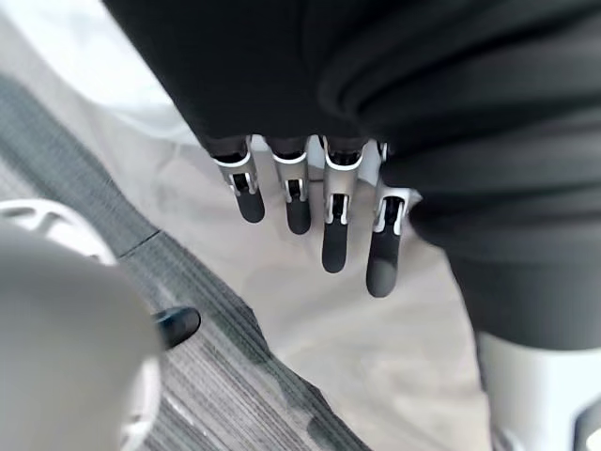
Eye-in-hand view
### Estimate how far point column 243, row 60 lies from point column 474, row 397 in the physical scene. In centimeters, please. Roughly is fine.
24 cm

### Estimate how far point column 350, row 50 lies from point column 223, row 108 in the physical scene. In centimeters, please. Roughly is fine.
4 cm

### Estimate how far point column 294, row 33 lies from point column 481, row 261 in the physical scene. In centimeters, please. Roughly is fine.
6 cm

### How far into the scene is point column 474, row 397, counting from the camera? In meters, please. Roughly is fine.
0.20 m

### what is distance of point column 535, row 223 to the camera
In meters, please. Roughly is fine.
0.05 m

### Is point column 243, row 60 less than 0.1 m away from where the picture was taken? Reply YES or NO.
YES

